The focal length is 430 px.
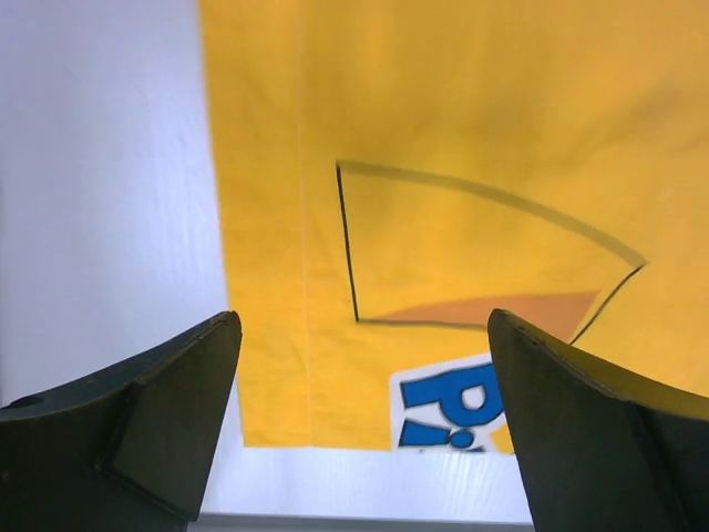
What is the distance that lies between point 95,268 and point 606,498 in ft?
0.808

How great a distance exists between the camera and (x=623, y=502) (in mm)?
73

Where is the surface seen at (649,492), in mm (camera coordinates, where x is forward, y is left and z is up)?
(65, -44, -35)

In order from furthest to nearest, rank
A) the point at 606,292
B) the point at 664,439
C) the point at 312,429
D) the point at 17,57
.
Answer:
the point at 312,429 → the point at 606,292 → the point at 17,57 → the point at 664,439

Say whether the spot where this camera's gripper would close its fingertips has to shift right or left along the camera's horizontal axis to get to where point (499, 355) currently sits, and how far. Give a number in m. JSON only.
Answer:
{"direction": "right", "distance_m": 0.044}

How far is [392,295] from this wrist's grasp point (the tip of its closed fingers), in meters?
0.089

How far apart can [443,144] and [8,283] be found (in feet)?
0.803

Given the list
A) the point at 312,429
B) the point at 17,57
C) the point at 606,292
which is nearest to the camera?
the point at 17,57

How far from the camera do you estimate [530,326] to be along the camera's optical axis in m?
0.124

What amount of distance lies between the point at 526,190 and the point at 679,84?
0.077 meters

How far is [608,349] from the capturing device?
0.252 metres

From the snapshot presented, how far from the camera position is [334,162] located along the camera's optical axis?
20.5cm

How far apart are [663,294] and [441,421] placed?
0.487 ft

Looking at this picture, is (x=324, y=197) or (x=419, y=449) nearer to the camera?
(x=324, y=197)

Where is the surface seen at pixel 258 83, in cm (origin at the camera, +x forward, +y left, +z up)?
(19.0, 4.5, 8.1)

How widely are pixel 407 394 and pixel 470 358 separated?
0.045 metres

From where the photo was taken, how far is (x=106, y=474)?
0.075m

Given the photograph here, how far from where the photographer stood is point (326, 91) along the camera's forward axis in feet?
0.627

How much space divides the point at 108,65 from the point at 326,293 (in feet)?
0.480

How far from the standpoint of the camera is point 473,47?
0.183 metres

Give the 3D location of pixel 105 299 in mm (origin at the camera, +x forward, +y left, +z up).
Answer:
(240, 142, -18)

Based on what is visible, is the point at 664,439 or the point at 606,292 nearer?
the point at 664,439

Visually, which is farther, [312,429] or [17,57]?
[312,429]

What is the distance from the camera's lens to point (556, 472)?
0.319 ft

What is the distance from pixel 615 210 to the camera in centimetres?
21.4

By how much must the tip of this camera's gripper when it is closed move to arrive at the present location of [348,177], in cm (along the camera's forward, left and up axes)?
(5.9, 0.7, 6.2)

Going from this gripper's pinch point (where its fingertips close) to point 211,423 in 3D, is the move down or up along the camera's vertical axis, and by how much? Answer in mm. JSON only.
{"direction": "down", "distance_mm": 26}
